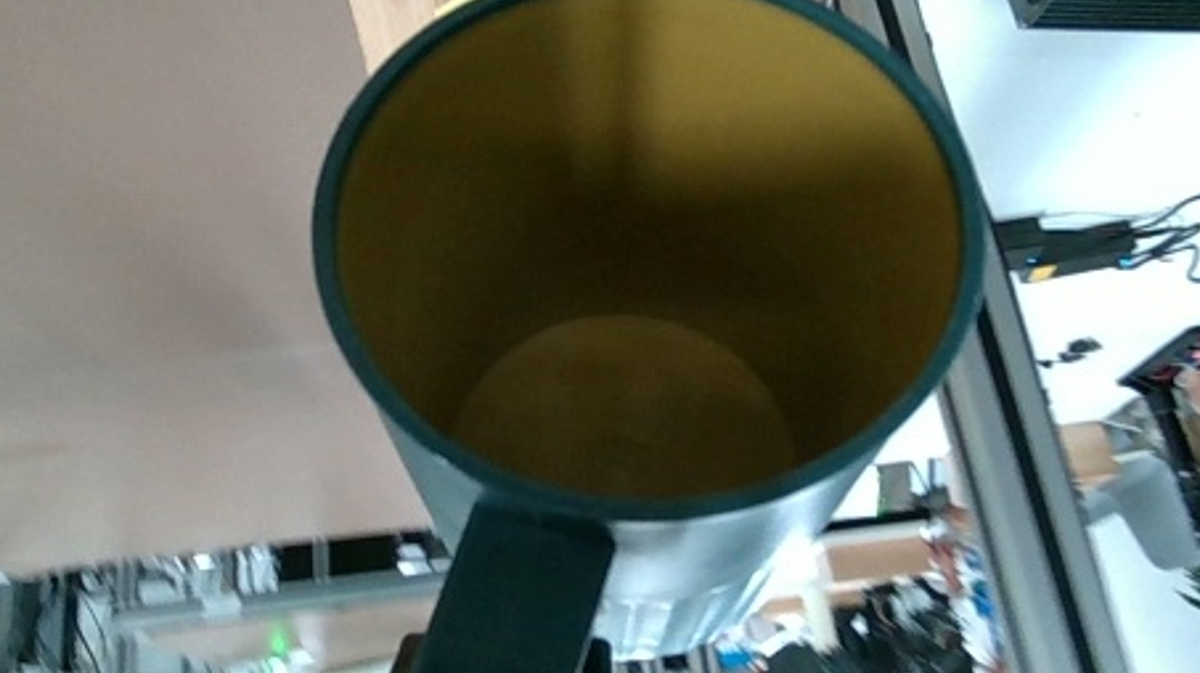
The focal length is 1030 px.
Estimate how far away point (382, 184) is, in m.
0.16
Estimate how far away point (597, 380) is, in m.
0.22
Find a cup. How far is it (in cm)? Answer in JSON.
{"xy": [642, 200], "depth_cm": 19.4}
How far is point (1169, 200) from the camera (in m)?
0.98
